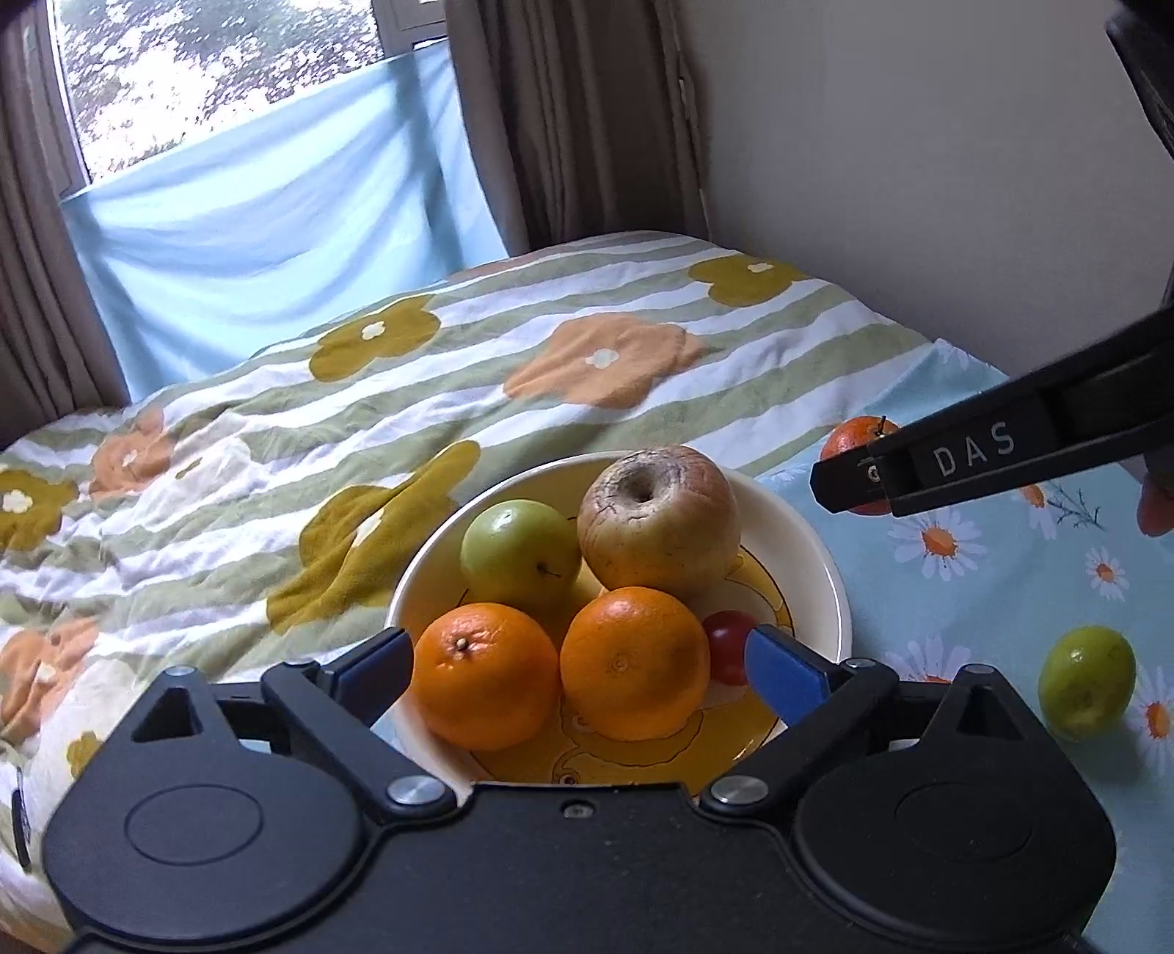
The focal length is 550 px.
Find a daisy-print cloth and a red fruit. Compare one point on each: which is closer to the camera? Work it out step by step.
Daisy-print cloth: pixel (980, 581), depth ≈ 23.6 cm
Red fruit: pixel (727, 630), depth ≈ 21.4 cm
Compare the depths: 21.4 < 23.6
Closer to the camera: red fruit
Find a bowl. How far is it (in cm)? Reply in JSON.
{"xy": [784, 577], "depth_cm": 24.5}
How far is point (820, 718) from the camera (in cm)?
7.8
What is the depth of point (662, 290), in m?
0.95
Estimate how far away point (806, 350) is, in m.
0.70
